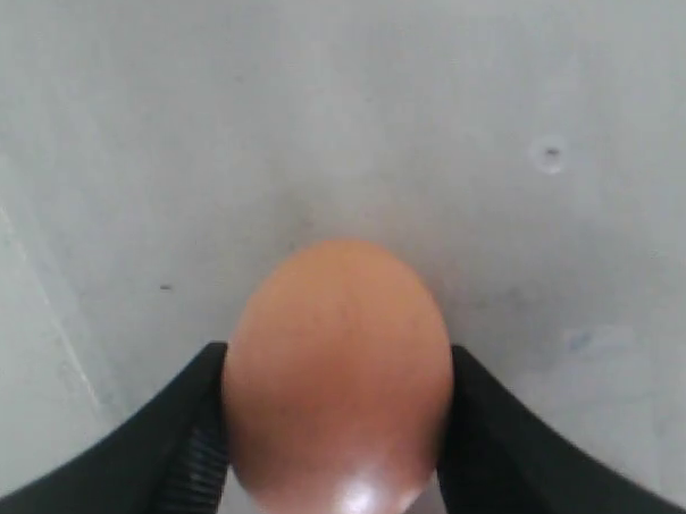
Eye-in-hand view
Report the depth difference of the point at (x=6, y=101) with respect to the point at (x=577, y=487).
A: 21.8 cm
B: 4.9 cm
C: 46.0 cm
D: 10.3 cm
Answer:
B: 4.9 cm
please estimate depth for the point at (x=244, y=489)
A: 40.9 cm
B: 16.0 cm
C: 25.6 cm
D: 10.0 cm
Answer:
D: 10.0 cm
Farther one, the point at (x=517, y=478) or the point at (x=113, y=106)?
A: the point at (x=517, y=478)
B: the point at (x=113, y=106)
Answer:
B: the point at (x=113, y=106)
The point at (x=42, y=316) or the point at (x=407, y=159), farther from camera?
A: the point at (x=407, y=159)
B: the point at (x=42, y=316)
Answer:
B: the point at (x=42, y=316)
